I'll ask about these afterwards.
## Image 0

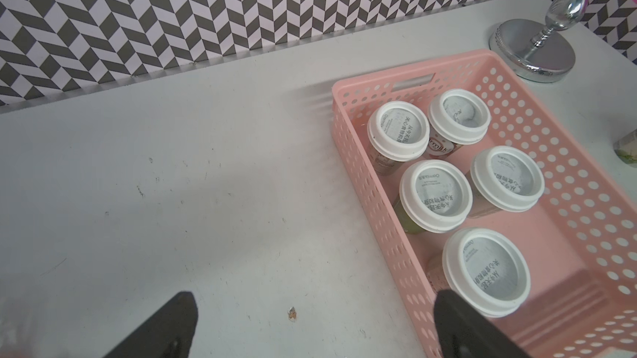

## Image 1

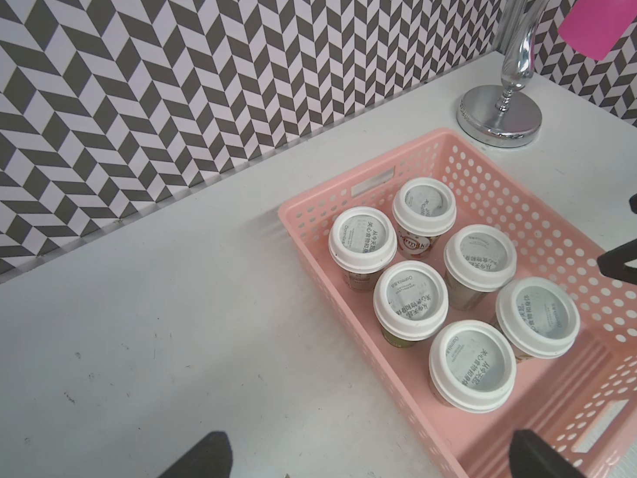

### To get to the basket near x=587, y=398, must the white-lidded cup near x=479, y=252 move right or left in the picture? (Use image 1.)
right

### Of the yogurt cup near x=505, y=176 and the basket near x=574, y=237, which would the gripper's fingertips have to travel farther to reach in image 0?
the basket

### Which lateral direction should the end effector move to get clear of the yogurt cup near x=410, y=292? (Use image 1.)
left

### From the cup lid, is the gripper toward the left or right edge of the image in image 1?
left

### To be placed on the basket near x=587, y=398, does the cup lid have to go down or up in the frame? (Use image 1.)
down

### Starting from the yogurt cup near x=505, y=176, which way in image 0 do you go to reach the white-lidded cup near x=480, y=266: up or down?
down

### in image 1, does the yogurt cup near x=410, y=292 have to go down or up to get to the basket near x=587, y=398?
down

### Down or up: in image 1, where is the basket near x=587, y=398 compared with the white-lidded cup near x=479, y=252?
down

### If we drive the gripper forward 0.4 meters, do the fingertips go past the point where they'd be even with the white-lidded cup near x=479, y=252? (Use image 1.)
yes

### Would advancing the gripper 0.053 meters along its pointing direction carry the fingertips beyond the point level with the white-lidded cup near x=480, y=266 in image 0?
no

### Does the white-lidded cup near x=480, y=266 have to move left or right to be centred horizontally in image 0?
left

